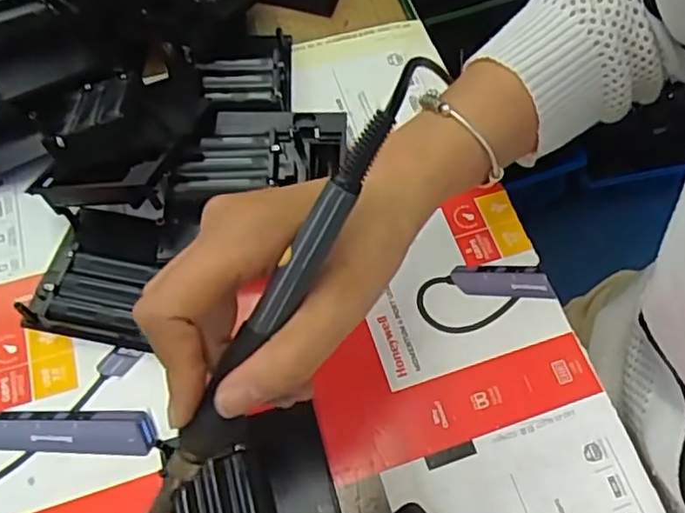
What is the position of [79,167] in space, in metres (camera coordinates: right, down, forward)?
(-0.142, -0.048, 0.373)

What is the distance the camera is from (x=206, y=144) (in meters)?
0.372

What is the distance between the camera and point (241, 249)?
0.233 meters

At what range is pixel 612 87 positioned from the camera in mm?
342

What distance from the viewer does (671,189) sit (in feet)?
3.948

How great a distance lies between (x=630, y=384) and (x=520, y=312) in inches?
3.01

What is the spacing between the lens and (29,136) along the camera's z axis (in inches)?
16.44

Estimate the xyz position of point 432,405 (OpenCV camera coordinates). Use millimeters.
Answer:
(48, 79, 330)

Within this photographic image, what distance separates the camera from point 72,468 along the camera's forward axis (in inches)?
12.83

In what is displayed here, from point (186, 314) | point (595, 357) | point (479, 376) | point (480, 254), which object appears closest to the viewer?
point (186, 314)

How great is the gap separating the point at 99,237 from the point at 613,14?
312mm

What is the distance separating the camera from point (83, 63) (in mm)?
422

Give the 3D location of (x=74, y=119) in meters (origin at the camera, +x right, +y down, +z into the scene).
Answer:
(-0.145, -0.074, 0.373)

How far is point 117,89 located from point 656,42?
11.99 inches

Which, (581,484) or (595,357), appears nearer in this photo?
(581,484)

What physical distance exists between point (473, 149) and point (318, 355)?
134 millimetres

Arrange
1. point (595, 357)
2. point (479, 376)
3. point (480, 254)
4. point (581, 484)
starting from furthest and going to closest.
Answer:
point (595, 357) → point (480, 254) → point (479, 376) → point (581, 484)

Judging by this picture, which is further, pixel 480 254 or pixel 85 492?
pixel 480 254

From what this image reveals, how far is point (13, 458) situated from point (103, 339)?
0.070m

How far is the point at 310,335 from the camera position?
241 mm

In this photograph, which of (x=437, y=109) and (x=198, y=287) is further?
(x=437, y=109)

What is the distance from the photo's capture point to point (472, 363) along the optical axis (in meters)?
0.339

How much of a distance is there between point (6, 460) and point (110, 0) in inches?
10.38
